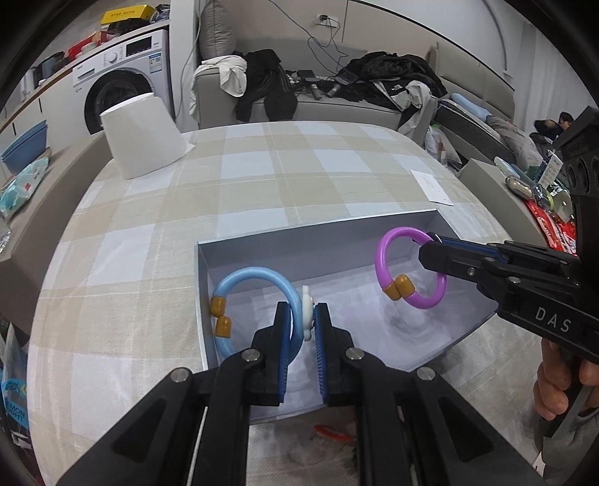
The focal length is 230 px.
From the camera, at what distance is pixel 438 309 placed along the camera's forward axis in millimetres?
170

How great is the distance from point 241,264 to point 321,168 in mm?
216

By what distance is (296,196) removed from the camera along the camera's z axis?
26.0cm

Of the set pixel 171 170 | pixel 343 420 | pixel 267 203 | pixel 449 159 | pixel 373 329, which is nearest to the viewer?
pixel 343 420

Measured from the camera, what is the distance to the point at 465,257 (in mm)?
109

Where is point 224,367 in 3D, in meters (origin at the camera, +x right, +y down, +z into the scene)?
(-0.026, 0.039, 0.070)

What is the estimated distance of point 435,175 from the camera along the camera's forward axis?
1.139 feet

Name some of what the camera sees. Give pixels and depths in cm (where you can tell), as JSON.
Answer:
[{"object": "shallow grey box", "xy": [300, 234], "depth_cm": 14.3}, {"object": "light blue bracelet", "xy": [258, 275]}, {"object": "white paper roll", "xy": [144, 135], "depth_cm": 24.2}, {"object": "purple bracelet", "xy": [395, 233]}, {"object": "white card", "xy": [432, 187], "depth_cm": 31.4}, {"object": "sofa", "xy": [318, 108], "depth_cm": 93.9}]

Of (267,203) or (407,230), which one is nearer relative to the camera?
(407,230)

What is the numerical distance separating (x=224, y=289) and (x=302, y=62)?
1.531 m

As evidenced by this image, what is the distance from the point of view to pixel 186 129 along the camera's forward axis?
103.1 centimetres

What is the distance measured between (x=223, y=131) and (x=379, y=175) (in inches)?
11.89

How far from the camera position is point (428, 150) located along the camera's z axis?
1285mm

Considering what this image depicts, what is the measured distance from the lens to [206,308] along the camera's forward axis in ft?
0.394

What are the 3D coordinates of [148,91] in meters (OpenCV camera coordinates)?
(-0.731, -0.794, 0.718)

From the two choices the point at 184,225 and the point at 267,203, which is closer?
the point at 184,225

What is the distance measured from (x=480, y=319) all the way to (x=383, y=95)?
1.357 metres

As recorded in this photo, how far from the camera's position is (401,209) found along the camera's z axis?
26.5 cm
